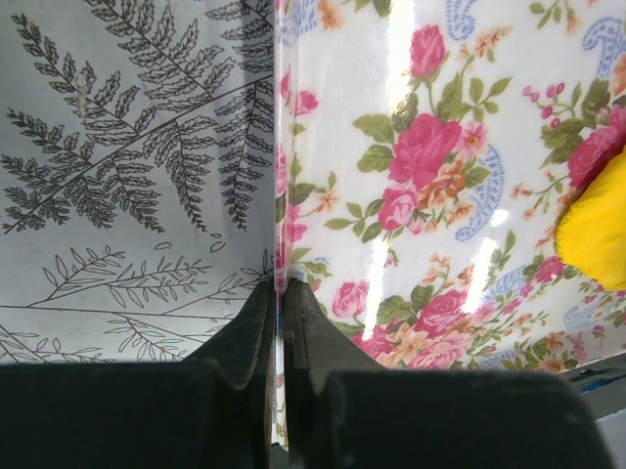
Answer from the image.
the spot at pixel (447, 109) depth value: 5.2 inches
the spot at pixel (570, 49) depth: 5.3 inches
the spot at pixel (309, 191) depth (from camera): 5.2 inches
the spot at pixel (211, 283) camera depth: 5.6 inches
d(the spot at pixel (278, 276), the spot at pixel (309, 191)): 1.2 inches
straight-line distance the spot at pixel (211, 283) to the spot at pixel (83, 111): 2.6 inches
viewer distance to the spot at pixel (336, 333): 3.7 inches
the spot at pixel (278, 276) depth (from camera): 5.5 inches
